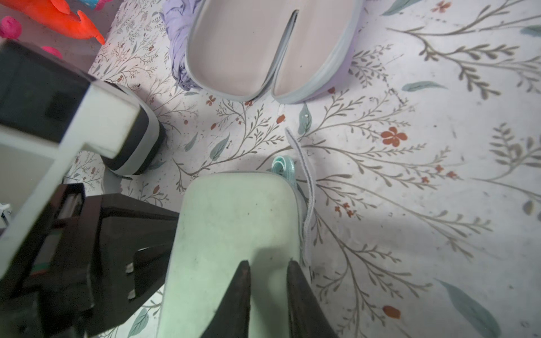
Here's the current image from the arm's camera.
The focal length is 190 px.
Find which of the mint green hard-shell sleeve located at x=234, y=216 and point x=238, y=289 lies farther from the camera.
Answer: the mint green hard-shell sleeve located at x=234, y=216
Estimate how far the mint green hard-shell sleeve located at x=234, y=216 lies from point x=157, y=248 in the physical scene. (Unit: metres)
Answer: 0.063m
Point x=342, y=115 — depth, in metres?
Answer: 0.153m
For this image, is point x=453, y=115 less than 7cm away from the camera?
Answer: no
